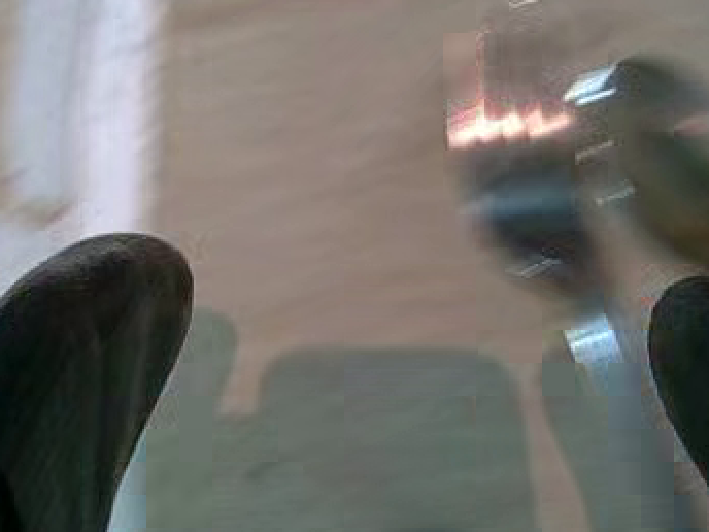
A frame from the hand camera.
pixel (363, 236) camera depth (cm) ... 19
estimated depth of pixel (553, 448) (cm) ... 16
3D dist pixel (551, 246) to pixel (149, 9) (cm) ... 15
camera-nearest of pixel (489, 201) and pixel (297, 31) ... pixel (489, 201)
